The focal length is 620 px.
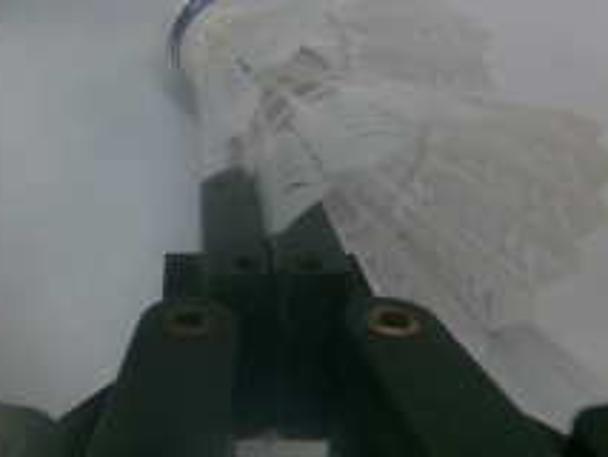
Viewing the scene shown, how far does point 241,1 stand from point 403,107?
63 millimetres

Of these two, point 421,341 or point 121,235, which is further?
point 121,235

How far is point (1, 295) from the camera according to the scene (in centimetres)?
13.3

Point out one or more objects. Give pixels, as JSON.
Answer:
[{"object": "blue band", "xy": [184, 24]}]

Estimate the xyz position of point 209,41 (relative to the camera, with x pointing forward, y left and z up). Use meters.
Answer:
(0.142, 0.022, 0.044)

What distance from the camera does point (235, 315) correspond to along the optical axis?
0.079 meters

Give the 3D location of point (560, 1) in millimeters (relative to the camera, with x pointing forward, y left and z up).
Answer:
(186, -72, 65)

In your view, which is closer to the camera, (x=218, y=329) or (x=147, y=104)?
(x=218, y=329)

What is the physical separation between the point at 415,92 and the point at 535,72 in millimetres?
67

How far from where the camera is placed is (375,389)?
66mm

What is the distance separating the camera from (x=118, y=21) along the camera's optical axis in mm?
178

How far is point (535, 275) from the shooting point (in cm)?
11.8

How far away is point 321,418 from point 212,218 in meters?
0.031

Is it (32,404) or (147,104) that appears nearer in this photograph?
(32,404)

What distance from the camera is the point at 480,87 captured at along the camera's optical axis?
15.7 centimetres

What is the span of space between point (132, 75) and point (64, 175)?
0.121ft

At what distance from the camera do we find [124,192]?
14.8 centimetres

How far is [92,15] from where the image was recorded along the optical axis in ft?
0.588
